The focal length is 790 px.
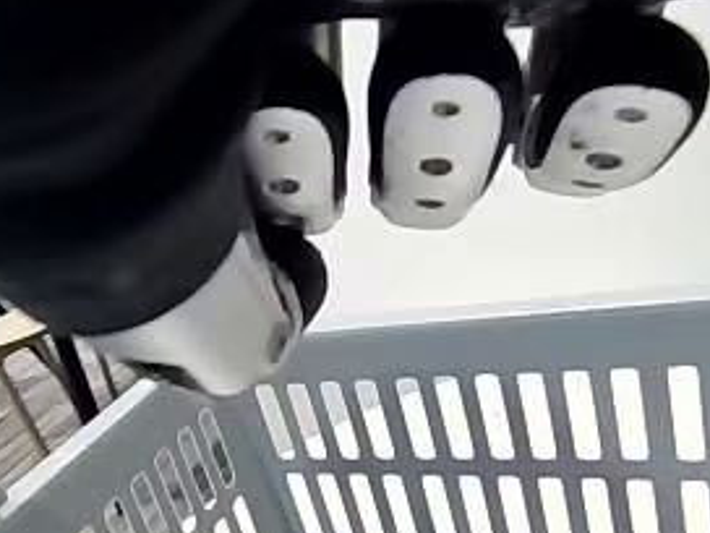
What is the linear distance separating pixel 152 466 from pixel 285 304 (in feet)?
0.615

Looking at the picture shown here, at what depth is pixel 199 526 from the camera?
29.1 cm

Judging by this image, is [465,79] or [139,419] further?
[139,419]

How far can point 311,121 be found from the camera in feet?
0.285

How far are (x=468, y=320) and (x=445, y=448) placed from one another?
52 mm

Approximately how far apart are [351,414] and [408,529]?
53 millimetres

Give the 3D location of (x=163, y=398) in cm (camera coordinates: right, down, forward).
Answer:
(-6.8, 4.7, 27.9)

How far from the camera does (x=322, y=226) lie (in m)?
0.107

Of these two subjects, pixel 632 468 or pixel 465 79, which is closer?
pixel 465 79

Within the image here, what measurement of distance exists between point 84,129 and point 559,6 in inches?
1.97

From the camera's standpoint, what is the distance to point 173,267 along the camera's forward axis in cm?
7.8

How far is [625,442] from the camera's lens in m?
0.260

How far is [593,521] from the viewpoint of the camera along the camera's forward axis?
0.276 meters

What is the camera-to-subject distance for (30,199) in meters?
0.062

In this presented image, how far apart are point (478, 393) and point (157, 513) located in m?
0.119

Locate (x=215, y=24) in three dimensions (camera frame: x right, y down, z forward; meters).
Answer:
(-0.011, -0.019, 0.062)

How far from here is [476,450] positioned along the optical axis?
0.282 m

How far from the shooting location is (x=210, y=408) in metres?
0.299

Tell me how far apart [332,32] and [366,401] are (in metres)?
0.214

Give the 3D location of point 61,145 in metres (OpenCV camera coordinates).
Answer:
(-0.022, -0.009, 0.059)
